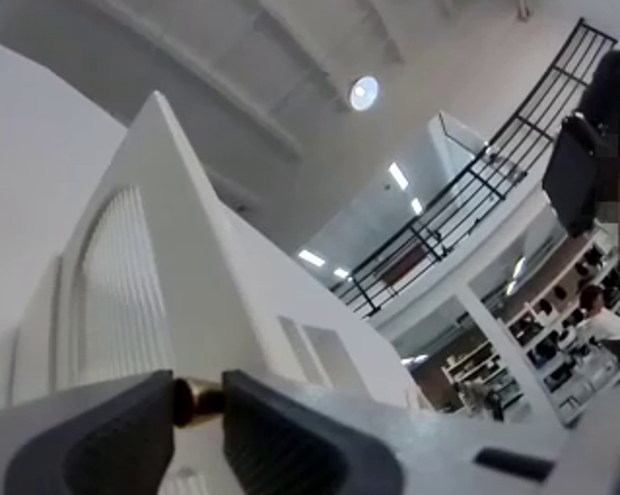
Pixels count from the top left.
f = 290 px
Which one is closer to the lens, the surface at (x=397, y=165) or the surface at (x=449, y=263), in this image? The surface at (x=449, y=263)
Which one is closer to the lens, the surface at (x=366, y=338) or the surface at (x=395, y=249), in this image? The surface at (x=366, y=338)
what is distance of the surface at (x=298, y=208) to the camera Approx. 6.22 m
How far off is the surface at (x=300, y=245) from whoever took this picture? Approx. 6.34 m
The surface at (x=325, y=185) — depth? Approx. 6.17 m
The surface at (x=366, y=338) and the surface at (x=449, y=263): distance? Approx. 2.88 m
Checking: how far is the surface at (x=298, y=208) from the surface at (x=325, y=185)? Approx. 0.74 m
